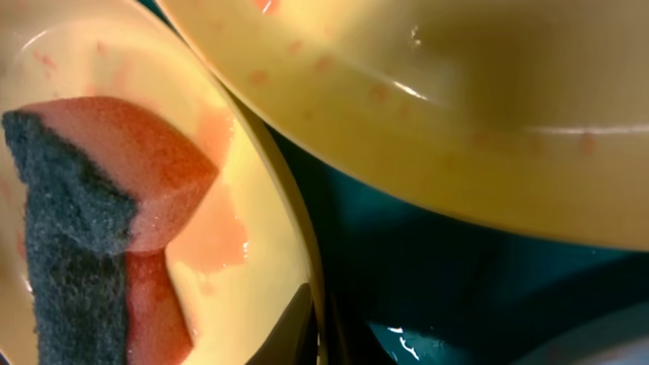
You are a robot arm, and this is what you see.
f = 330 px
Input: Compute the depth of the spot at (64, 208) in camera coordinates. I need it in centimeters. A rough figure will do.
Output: 8 cm
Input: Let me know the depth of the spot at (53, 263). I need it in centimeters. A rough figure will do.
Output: 9 cm
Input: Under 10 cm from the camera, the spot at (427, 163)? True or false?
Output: true
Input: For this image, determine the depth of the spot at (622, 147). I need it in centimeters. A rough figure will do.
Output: 6 cm
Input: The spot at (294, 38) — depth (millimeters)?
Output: 79 mm
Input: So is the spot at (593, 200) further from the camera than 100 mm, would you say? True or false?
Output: false
